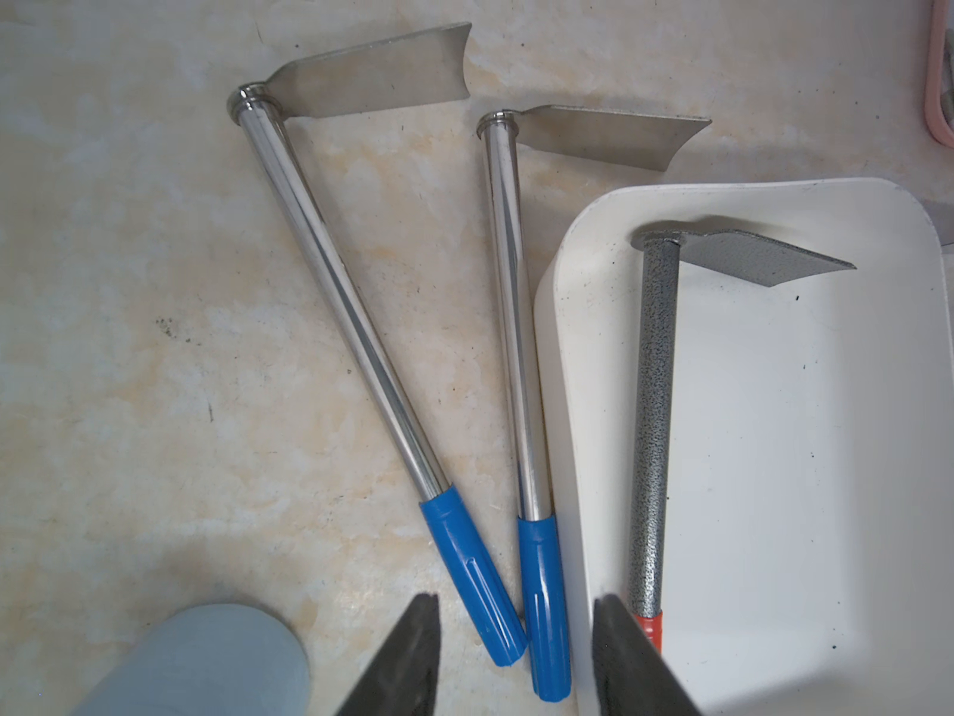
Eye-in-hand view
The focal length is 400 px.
### If the image is cropped to the columns between its right edge and the speckled rough-coated shaft's center, is the blade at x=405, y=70's center inside the crop?
no

### Would a gripper moving from the speckled rough-coated shaft to the blade need to go rightward in the frame?
no

